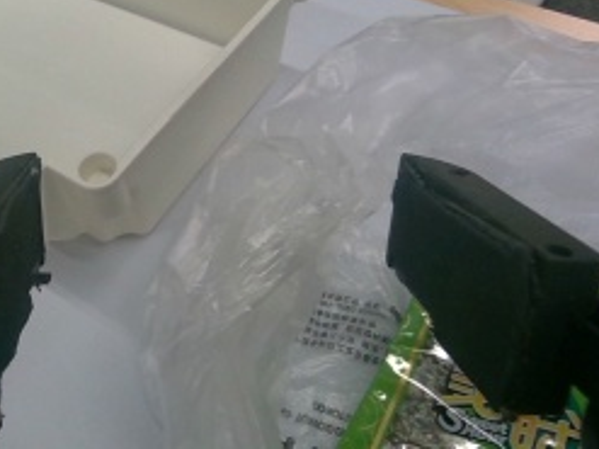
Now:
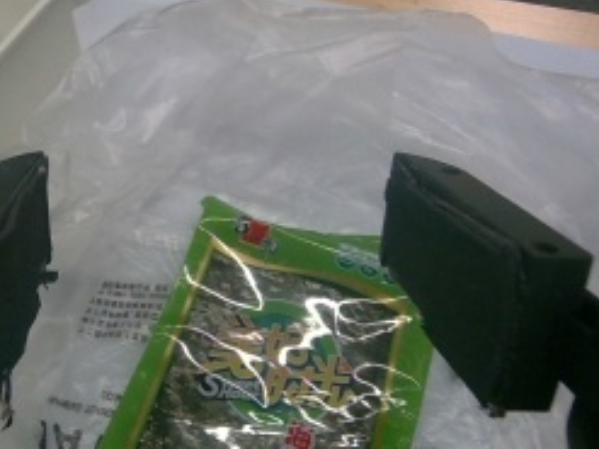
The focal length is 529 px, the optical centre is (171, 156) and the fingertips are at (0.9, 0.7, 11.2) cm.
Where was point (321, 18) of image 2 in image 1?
out of view
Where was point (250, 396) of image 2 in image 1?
[492, 439]
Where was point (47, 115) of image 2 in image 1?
[288, 110]
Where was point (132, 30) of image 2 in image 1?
[382, 36]
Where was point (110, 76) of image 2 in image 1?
[356, 80]
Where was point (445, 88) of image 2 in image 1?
out of view
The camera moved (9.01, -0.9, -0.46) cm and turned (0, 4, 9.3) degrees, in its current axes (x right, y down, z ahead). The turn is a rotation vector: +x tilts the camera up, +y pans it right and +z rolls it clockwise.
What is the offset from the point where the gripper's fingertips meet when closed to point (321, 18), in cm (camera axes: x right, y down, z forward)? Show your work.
Same point in image 1: out of view, so can't triangulate
Depth ≈ 23.5 cm
Right of the camera = (x - centre x) · depth / focal length = (321 - 171) · 23.5 / 529 = 6.7 cm
Down from the camera = (y - centre y) · depth / focal length = (18 - 156) · 23.5 / 529 = -6.1 cm
Offset = (right, down, depth) - fingertips = (6.7, -6.1, 23.5) - (0.9, 0.7, 11.2) = (5.8, -6.8, 12.3) cm
Between the fingers? no
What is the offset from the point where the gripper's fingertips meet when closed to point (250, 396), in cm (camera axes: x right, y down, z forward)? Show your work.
Same point in image 1: (492, 439)
Lens distortion: small
Without the rotation = (492, 439) rotated by (0, -4, -9.3) degrees = (483, 377)
Disparity in x = 483 - 250 = 233 px
Pixels from centre = 483 - 171 = 312 px
Depth = (focal length · move right - pixels from centre · move ahead) / disparity = (529 · 9.01 - 312 · (-0.46)) / 233 = (4766.29 - (-143.52)) / 233 = 4909.81 / 233 = 21.1 cm
Right of the camera = (x - centre x) · depth / focal length = (250 - 171) · 21.1 / 529 = 3.2 cm
Down from the camera = (y - centre y) · depth / focal length = (396 - 156) · 21.1 / 529 = 9.6 cm
Offset = (right, down, depth) - fingertips = (3.2, 9.6, 21.1) - (0.9, 0.7, 11.2) = (2.3, 8.9, 9.9) cm
Between the fingers? no
